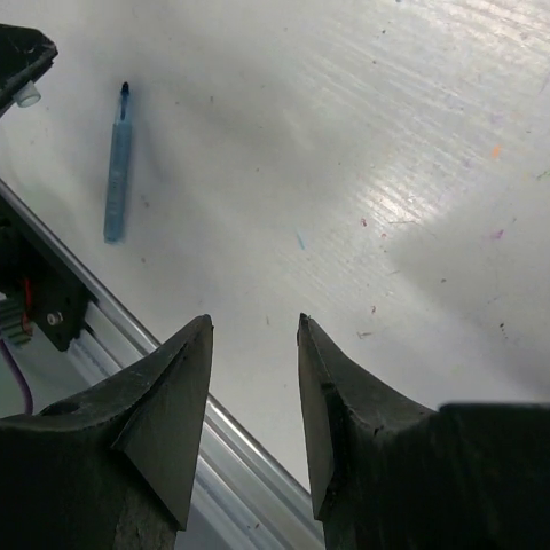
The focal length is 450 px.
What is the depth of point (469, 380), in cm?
19.9
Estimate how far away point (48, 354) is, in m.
0.411
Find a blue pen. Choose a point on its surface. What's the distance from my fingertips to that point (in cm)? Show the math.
Where the fingertips would meet: pixel (253, 328), depth ≈ 14.9 cm
Blue pen: pixel (124, 119), depth ≈ 28.6 cm
Forward = object depth − fingertip depth = 28.6 − 14.9 = 13.7 cm
Right of the fingertips ≈ -8.7 cm
Down from the fingertips ≈ -11.6 cm
Straight-line distance = √(forward² + right² + down²) = √(13.7² + (-8.7)² + (-11.6)²) = 19.9 cm
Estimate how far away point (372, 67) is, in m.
0.193
